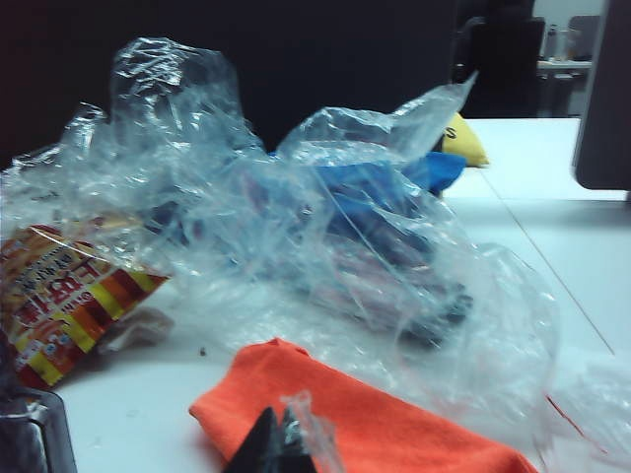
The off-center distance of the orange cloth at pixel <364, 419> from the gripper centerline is 35mm right.
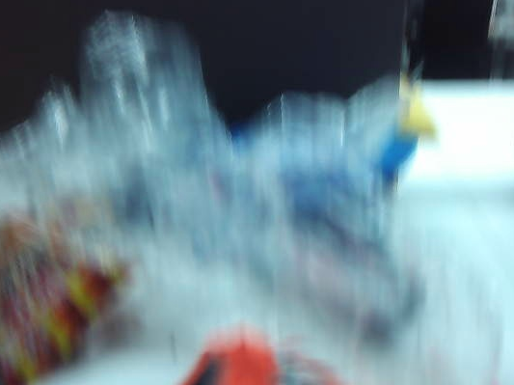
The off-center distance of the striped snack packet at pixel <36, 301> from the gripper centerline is 229mm left.
